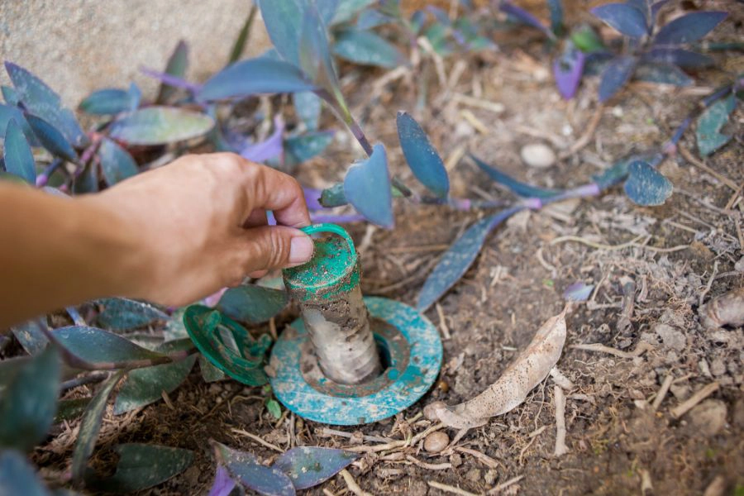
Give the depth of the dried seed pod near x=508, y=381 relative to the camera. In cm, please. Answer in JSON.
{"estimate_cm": 54.3}
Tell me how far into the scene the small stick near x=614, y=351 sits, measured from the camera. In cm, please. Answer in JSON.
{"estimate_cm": 53.7}
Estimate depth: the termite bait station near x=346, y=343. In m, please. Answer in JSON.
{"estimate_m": 0.559}
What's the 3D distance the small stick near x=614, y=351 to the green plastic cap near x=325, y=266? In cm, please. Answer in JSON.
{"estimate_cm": 17.3}
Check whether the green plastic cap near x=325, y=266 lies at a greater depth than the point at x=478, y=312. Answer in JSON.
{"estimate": false}
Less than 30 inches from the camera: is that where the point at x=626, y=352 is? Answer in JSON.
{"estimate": true}
